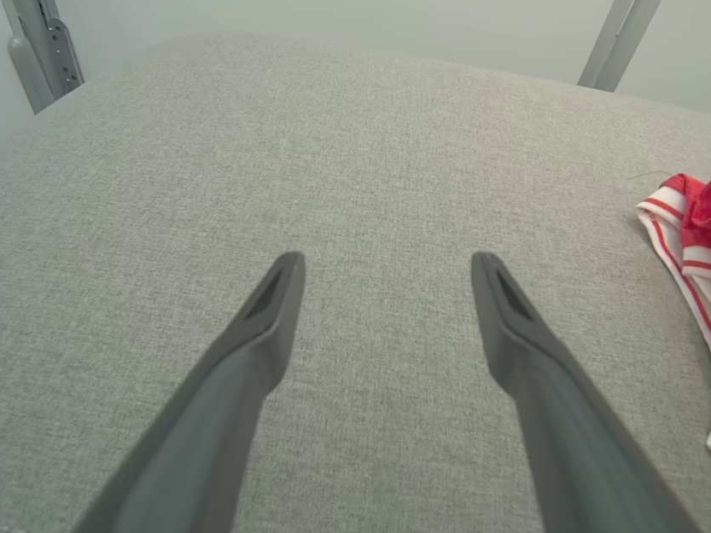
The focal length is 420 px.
Operator: What distance is pixel (67, 379) from the camera at, in inches? Just the number.
Robot: 6.6
Operator: Between pixel (406, 179) and pixel (245, 255), which is nearer the lens?
Robot: pixel (245, 255)
Operator: What's the depth of pixel (393, 234) in this frame, in inches? Just the number.
Robot: 8.9
Operator: What's the depth to pixel (13, 358), in inches? Just the number.
Robot: 6.7
